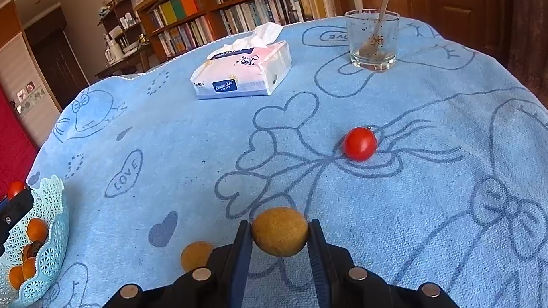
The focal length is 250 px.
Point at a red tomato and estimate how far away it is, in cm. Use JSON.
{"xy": [360, 142], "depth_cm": 18.5}
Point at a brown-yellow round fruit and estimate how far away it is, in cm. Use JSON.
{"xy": [280, 230], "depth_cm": 10.9}
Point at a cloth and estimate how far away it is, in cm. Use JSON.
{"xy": [475, 196], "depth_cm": 13.9}
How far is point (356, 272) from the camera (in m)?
0.078
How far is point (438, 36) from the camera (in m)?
0.328
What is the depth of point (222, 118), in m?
0.293
